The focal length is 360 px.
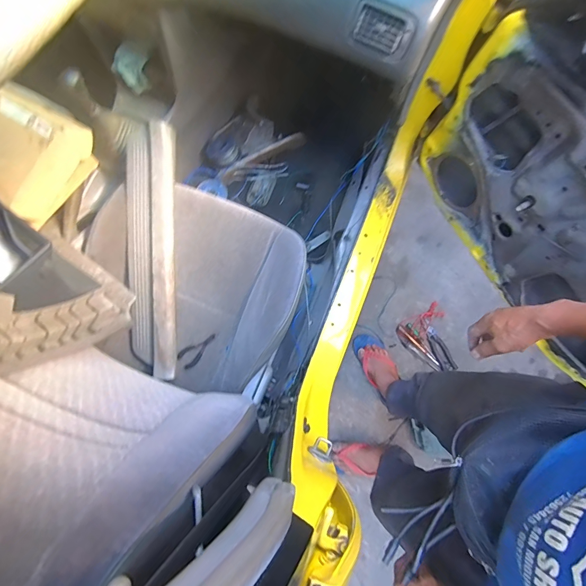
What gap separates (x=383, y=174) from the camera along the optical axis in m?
1.095

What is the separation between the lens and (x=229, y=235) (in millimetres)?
856

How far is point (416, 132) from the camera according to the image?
100.5 centimetres

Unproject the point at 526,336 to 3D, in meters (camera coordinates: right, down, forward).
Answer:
(0.338, 0.063, 0.514)

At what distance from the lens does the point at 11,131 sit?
73.2 cm

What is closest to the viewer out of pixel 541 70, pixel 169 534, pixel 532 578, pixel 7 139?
pixel 532 578

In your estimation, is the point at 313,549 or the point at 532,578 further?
the point at 313,549

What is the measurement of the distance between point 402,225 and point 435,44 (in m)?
0.656

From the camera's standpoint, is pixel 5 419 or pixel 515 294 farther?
pixel 515 294

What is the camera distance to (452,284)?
134.3 cm

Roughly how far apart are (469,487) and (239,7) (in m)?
0.908

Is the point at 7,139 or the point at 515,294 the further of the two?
the point at 515,294

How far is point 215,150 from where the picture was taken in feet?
3.621

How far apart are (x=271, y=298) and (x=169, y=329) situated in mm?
253

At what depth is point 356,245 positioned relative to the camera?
1044 millimetres

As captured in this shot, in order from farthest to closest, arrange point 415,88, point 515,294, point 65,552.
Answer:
point 515,294 > point 415,88 > point 65,552

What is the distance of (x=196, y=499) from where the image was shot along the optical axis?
0.434 metres

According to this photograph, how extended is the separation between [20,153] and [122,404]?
0.550 m

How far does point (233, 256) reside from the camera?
0.856 m

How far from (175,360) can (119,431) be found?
0.306 meters

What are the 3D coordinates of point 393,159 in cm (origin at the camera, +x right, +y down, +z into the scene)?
(30.2, -39.8, 106.2)

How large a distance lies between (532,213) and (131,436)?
892mm

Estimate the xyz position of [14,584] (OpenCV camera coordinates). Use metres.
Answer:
(-0.235, 0.245, 0.299)
